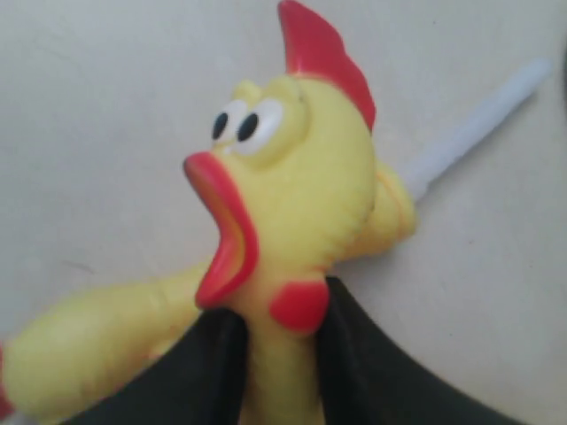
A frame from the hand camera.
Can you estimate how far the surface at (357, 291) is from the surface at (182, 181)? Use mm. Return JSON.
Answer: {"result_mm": 89}
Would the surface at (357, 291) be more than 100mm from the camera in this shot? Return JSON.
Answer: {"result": true}
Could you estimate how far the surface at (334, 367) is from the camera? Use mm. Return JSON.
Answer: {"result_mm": 75}
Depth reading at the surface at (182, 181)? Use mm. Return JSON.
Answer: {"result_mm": 174}
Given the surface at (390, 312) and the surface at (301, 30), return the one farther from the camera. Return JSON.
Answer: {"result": "surface at (390, 312)"}
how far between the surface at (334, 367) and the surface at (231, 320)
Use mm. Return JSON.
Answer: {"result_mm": 25}
